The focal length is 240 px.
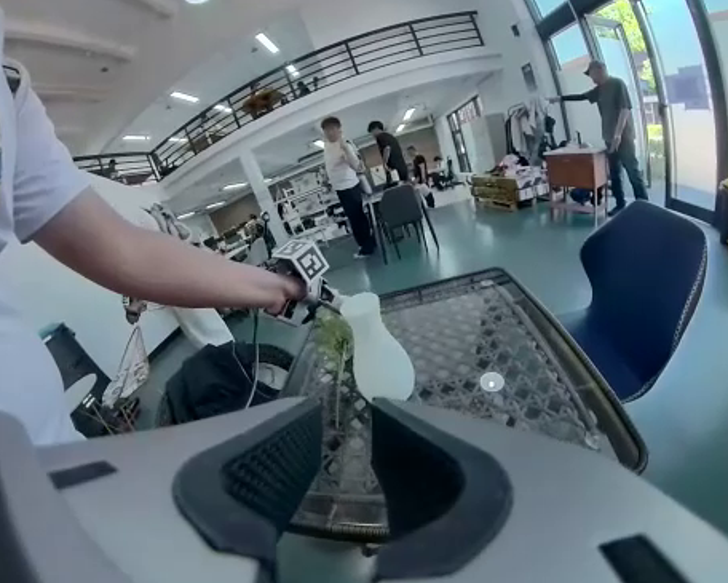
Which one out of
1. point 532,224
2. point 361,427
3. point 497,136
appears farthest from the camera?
point 497,136

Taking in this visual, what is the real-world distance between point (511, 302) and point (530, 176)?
335.7 cm

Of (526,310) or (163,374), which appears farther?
(163,374)

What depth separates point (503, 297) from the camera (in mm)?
582

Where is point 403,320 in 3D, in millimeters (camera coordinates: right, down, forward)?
(106, 78, 649)

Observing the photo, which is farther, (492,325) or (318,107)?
(318,107)

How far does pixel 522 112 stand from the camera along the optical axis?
2.98 metres

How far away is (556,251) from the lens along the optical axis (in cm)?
190.6

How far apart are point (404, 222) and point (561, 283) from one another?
1.54m

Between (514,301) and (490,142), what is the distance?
533.4 centimetres

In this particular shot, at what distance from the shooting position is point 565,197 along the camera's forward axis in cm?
244.2

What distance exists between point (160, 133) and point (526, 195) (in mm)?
10608

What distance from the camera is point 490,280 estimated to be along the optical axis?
26.07 inches

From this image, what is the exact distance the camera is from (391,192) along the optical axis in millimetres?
2329

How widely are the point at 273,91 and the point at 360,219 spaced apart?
3736mm

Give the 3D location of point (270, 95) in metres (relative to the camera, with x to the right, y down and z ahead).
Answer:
(-1.916, -4.115, 3.966)

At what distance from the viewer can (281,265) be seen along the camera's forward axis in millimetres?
461

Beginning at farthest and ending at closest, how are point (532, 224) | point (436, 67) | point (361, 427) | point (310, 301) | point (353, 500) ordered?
point (436, 67) → point (532, 224) → point (310, 301) → point (361, 427) → point (353, 500)

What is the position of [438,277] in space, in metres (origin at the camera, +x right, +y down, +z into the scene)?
(0.694, -0.133, 2.202)

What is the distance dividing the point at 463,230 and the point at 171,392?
3293 mm

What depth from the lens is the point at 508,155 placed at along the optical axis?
10.900ft

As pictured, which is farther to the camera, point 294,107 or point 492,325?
point 294,107

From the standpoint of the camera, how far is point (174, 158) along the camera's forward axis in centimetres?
471.8
